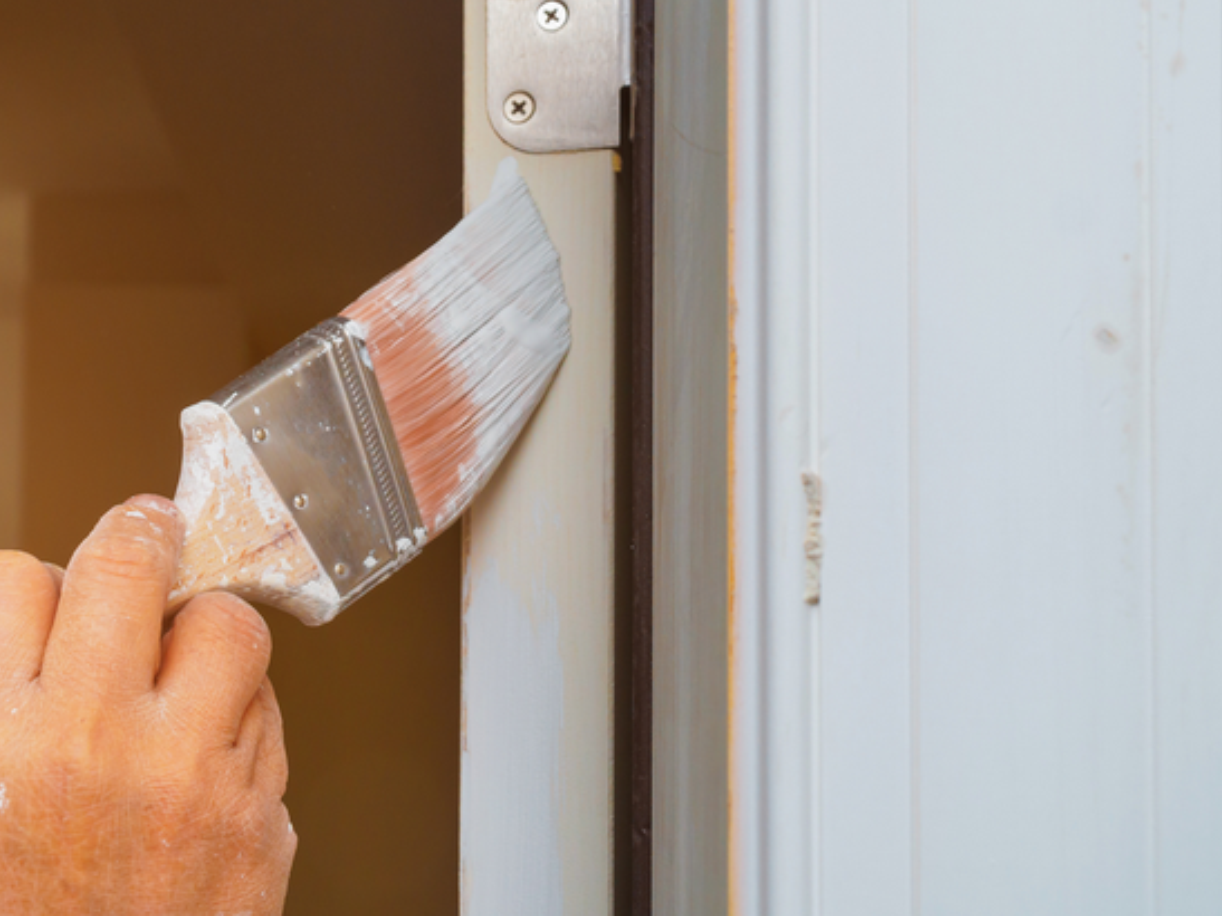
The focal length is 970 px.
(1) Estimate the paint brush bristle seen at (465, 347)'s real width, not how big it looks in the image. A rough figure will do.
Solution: The paint brush bristle seen at (465, 347) has a width of 6 centimetres.
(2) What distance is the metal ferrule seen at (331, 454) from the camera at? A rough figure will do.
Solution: The range from the camera to the metal ferrule seen at (331, 454) is 25 centimetres.
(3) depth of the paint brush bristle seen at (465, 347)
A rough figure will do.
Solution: The range from the camera to the paint brush bristle seen at (465, 347) is 27 centimetres.
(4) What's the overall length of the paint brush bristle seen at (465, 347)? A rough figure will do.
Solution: The longest visible dimension of the paint brush bristle seen at (465, 347) is 10 centimetres.
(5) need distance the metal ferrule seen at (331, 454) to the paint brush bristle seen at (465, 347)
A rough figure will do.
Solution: The metal ferrule seen at (331, 454) and the paint brush bristle seen at (465, 347) sit about 5 centimetres from each other.
